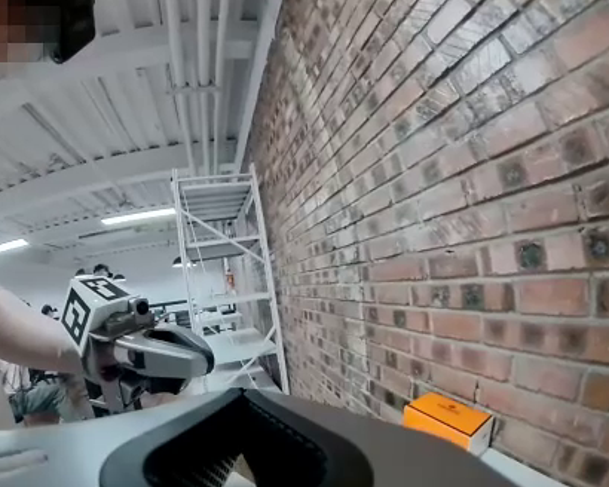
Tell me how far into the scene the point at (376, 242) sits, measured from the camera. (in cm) Looks like 62.3 cm.
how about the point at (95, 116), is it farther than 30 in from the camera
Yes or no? yes
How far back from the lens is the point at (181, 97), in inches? It's about 62.7 in away.
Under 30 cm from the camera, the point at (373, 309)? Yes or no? no
